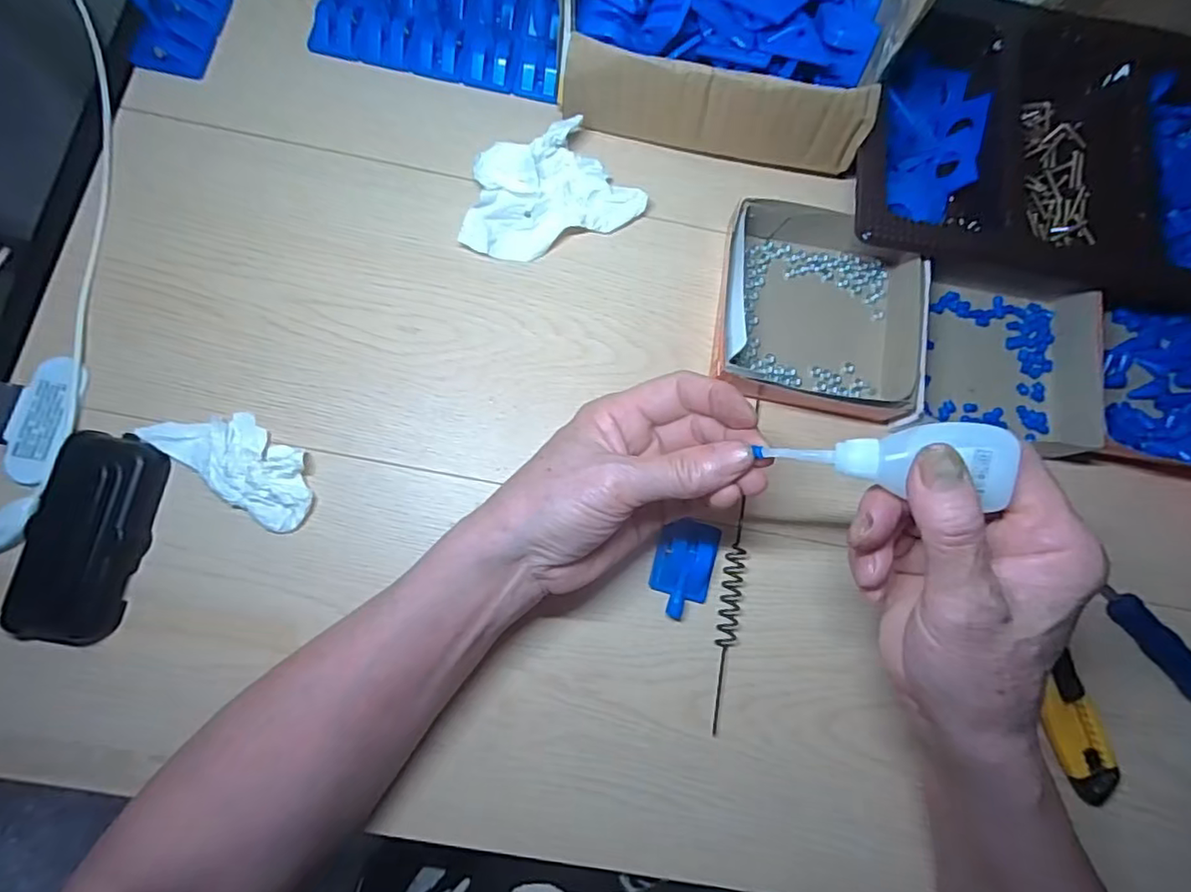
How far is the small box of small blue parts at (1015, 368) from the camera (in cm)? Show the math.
Endpoints: (925, 370), (1103, 370)
Actual span ≈ 11.4 cm
Span in the image = 1103 − 925 = 178 px
Focal length ≈ 590 px
Distance from the camera = focal length × actual span ÷ span in the image = 590 × 11.4 ÷ 178 = 37.8 cm
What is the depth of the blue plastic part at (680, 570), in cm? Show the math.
Endpoints: (693, 520), (671, 619)
Actual span ≈ 5.8 cm
Span in the image = √((693 − 671)² + (619 − 520)²) = 101 px
Distance from the camera = focal length × actual span ÷ span in the image = 590 × 5.8 ÷ 101 = 33.9 cm
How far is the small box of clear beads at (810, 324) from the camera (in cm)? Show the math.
Endpoints: (822, 207), (822, 411)
Actual span ≈ 12.8 cm
Span in the image = 411 − 207 = 204 px
Distance from the camera = focal length × actual span ÷ span in the image = 590 × 12.8 ÷ 204 = 37.0 cm
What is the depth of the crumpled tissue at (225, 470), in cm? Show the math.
Endpoints: (150, 425), (298, 529)
Actual span ≈ 10.2 cm
Span in the image = √((298 − 150)² + (529 − 425)²) = 181 px
Distance from the camera = focal length × actual span ÷ span in the image = 590 × 10.2 ÷ 181 = 33.2 cm
